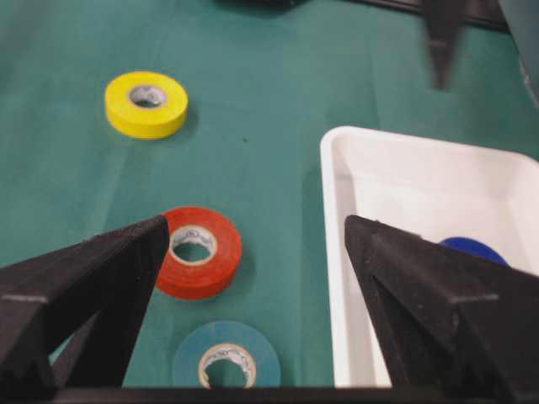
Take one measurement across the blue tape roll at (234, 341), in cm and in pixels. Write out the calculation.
Actual size ≈ 6.5 cm
Edges: (175, 355), (275, 353)
Size in pixels = √((275 - 175)² + (355 - 353)²) = 100 px
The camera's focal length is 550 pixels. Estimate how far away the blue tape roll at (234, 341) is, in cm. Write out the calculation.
Distance = focal length × actual size / size in pixels = 550 × 6.5 / 100 = 35.8 cm
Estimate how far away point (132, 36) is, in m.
0.552
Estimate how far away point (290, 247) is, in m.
0.432
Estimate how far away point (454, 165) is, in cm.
49.2
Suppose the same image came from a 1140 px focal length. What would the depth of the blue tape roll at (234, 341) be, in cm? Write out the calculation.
Distance = focal length × actual size / size in pixels = 1140 × 6.5 / 100 = 74.1 cm
